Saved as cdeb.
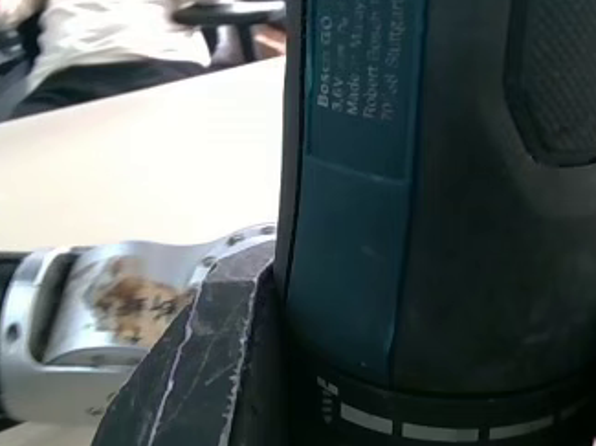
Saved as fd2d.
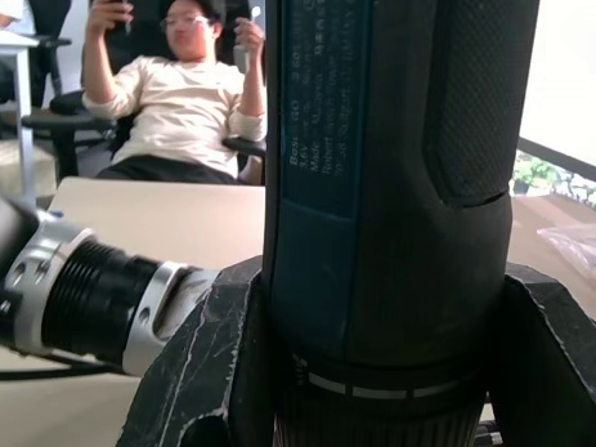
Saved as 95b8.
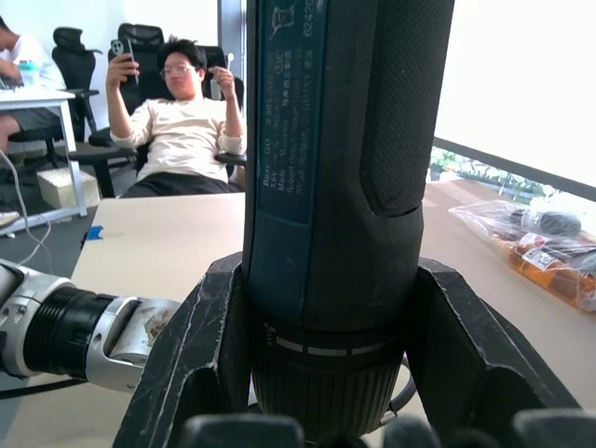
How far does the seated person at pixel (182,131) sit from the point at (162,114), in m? 0.129 m
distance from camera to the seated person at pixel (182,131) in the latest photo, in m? 1.511 m
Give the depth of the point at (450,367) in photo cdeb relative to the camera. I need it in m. 0.070 m
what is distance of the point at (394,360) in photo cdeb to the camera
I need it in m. 0.071 m
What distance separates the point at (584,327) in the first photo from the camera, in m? 0.072 m
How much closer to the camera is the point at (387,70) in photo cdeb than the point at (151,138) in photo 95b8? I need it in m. 1.483 m
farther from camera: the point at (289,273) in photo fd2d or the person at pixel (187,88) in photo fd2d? the person at pixel (187,88) in photo fd2d
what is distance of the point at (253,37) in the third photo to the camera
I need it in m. 0.063 m
